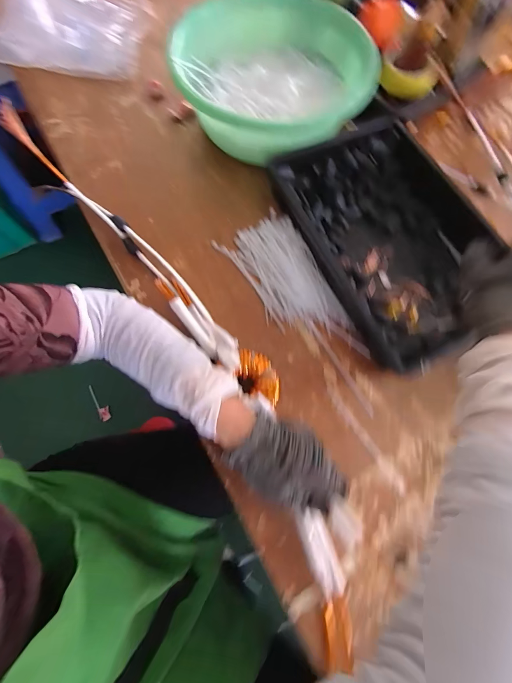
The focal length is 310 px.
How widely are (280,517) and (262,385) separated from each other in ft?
0.48

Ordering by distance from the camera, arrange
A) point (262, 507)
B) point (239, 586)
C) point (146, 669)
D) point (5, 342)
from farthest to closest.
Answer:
point (239, 586)
point (146, 669)
point (262, 507)
point (5, 342)

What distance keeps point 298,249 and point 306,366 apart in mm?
176

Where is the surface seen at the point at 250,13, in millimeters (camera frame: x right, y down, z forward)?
(-10, -576, 489)

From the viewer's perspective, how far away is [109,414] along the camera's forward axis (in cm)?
109.0

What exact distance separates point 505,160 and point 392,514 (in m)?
0.58

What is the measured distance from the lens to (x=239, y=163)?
512 mm

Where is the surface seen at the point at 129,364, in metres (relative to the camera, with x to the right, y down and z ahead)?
(-0.148, 0.025, 0.362)

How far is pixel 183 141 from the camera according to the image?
20.39 inches

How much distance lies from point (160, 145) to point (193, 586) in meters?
0.74

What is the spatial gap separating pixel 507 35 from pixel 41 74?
0.95m

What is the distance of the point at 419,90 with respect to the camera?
20.32 inches

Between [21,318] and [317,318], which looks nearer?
[21,318]

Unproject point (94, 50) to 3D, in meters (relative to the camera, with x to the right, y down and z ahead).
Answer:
(-0.286, -0.516, 0.501)

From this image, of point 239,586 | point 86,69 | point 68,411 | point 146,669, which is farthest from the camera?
point 68,411

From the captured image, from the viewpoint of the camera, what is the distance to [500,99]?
0.58 metres

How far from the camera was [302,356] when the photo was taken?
0.43m

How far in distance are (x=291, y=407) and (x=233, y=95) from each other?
499mm

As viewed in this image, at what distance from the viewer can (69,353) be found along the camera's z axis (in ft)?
1.06

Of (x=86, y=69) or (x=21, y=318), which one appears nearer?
(x=21, y=318)

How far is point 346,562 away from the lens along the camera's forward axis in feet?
1.18

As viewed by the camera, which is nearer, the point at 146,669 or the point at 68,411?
the point at 146,669

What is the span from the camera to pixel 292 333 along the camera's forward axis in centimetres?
43.4
